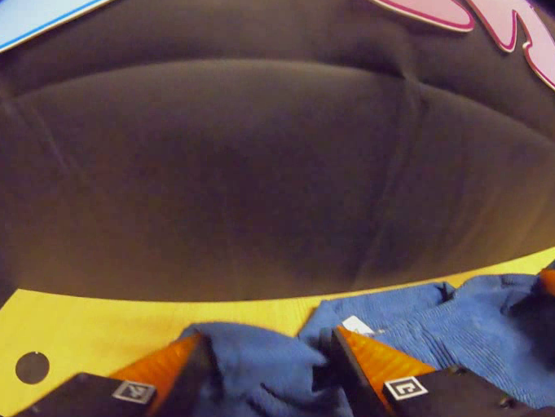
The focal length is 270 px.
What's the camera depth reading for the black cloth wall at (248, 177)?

18.1cm.

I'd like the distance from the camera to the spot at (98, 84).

12.8cm.

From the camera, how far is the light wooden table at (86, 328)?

20.4cm.

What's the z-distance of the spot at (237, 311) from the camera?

24.9cm.

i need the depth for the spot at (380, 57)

14.4cm.

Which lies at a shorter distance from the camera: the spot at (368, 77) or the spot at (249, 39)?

The spot at (249, 39).

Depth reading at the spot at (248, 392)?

14.3cm.

